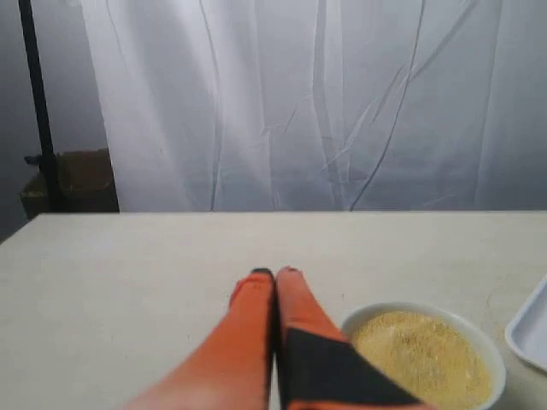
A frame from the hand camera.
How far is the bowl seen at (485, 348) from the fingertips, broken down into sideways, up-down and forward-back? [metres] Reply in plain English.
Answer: About 0.166 m to the right, 0.165 m down and 0.168 m forward.
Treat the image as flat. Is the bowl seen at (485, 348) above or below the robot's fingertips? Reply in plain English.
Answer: The bowl seen at (485, 348) appears below the robot's fingertips in the image.
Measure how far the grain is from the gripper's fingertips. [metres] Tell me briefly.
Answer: It measures 0.282 m.
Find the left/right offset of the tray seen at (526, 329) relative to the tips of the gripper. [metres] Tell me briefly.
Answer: 0.254 m to the right.
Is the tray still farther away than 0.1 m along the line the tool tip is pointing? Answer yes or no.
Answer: Yes
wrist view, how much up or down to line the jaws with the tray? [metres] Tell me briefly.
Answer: 0.213 m down in the wrist view.
